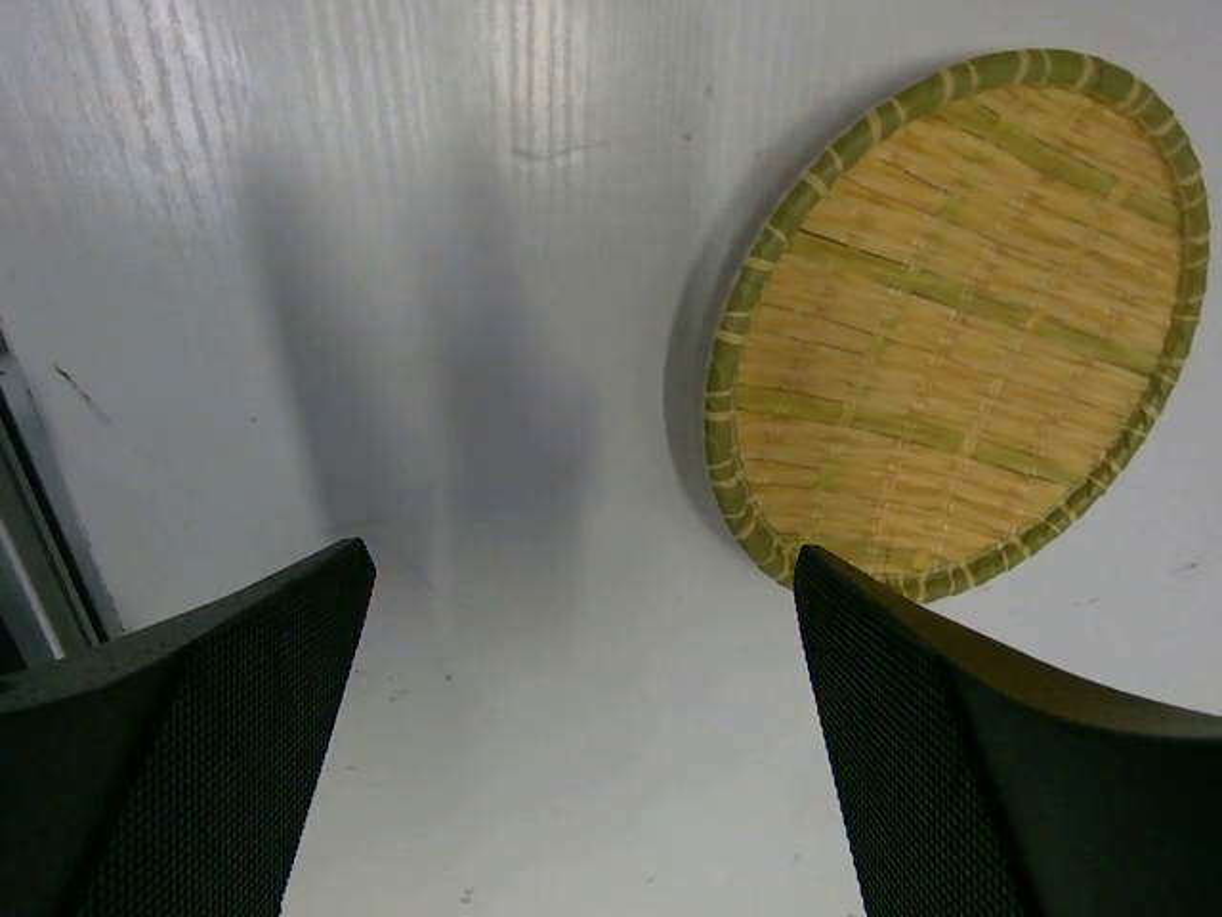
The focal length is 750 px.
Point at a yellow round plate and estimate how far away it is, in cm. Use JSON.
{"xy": [955, 316], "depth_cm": 23.6}
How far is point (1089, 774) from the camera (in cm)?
5.7
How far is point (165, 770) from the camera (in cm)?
8.2
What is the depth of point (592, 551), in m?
0.247
